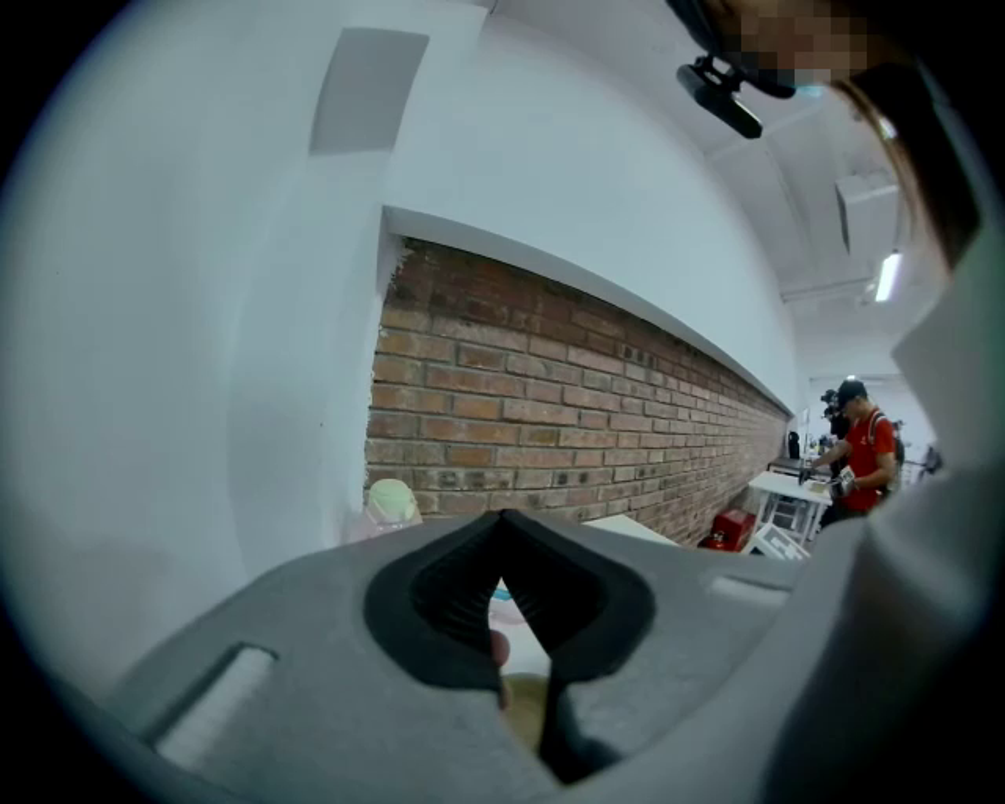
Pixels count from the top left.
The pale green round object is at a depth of 33.5 cm.
